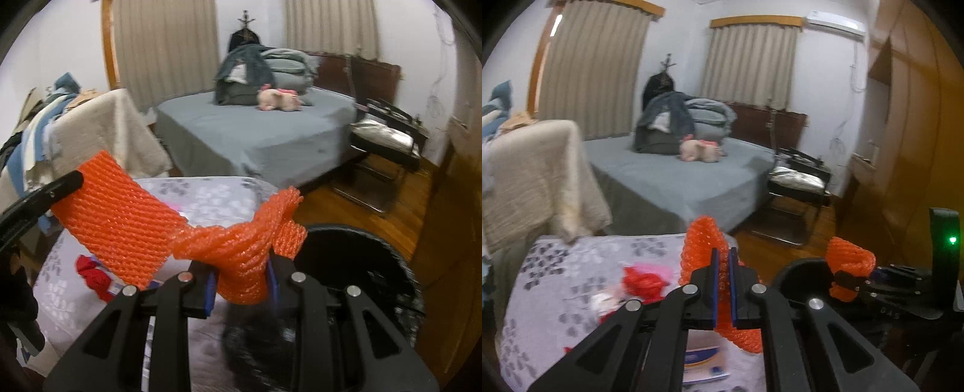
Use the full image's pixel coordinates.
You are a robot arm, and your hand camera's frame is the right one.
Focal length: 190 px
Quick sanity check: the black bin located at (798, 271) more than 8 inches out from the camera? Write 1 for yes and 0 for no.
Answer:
1
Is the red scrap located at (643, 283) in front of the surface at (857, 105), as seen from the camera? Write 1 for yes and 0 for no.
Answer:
1
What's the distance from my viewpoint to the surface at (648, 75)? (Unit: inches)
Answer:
About 85.1 inches
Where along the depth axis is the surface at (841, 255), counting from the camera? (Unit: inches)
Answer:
About 7.7 inches
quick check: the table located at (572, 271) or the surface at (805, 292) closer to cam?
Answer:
The table located at (572, 271)
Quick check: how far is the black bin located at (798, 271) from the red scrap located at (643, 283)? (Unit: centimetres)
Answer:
About 36.5 centimetres
